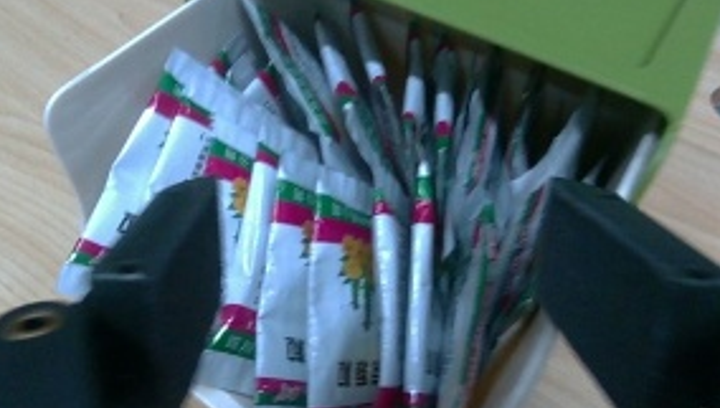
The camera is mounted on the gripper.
Prompt: What's the depth to the spot at pixel 711,122 (meters)?
Response: 0.325

Prompt: What's the depth to the spot at pixel 145,307 (meters)?
Response: 0.067

Prompt: What's the depth to the spot at pixel 237,366 (meters)?
Response: 0.149

Prompt: What's the depth to the spot at pixel 406,44 (meters)?
Response: 0.195

Prompt: What's the depth to the spot at pixel 59,155 (meters)?
Response: 0.151

Prompt: What's the depth to the spot at pixel 657,29 (meters)?
Response: 0.152

